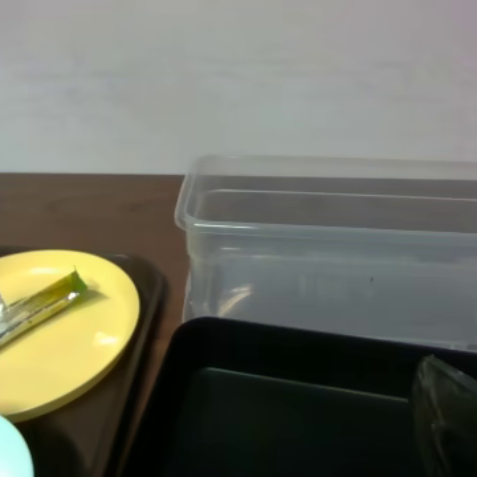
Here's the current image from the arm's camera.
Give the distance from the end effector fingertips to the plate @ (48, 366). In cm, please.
24.7
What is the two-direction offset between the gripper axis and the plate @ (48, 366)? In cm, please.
left by 10.6, then down by 14.4
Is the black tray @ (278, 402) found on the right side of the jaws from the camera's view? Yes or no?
Yes.
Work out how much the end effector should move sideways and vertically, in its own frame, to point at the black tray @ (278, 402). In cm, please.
right by 5.6, then down by 14.7
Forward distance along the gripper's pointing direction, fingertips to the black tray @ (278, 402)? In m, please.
0.142
